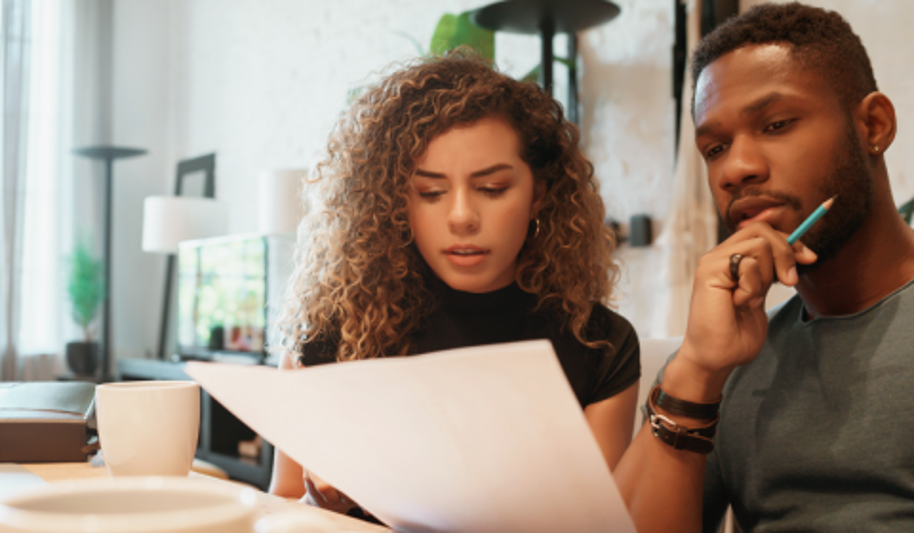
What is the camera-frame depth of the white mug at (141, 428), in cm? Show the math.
Edge pixels: (97, 428), (199, 428)
Real size across the view ~ 9.3 cm
Size in pixels = 199 - 97 = 102 px
Focal length ~ 750 px
Distance from the camera = focal length * real size / size in pixels = 750 * 9.3 / 102 = 68.4 cm
